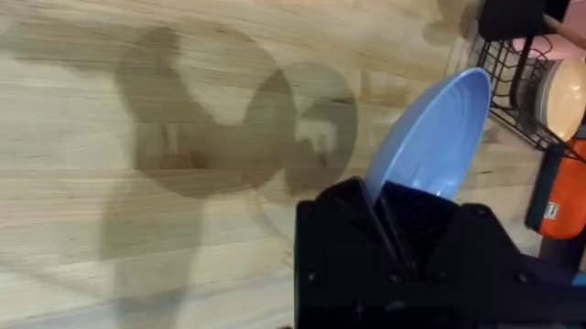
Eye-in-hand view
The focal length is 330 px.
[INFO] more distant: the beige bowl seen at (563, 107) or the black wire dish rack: beige bowl
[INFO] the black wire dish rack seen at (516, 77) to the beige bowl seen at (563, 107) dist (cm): 33
